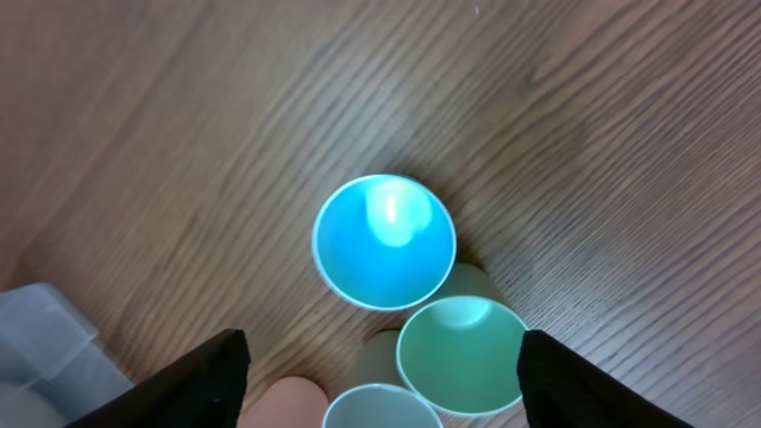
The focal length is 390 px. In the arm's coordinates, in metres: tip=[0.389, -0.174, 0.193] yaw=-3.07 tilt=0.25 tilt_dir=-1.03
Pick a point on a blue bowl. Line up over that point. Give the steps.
Blue bowl: pixel (384, 238)
Going straight down, the gripper lands at: (408, 206)
Error right in the image ~ -0.017 m
Error up in the image ~ -0.026 m
Image right, in the arm's axes = (cos(yaw), sin(yaw)) = (cos(-3.07), sin(-3.07)) = (-0.997, -0.072)
Image up, in the arm's axes = (-sin(yaw), cos(yaw)) = (0.072, -0.997)
Move = error right * image right + error up * image up = -0.017 * (-0.997, -0.072) + (-0.026) * (0.072, -0.997) = (0.015, 0.027) m
New position = tip + move = (0.389, -0.174) + (0.015, 0.027) = (0.404, -0.147) m
Distance to move = sqrt(0.015**2 + 0.027**2) = 0.031 m
Lined up before the move (within 0.02 m)? 0.031 >= 0.02, so no
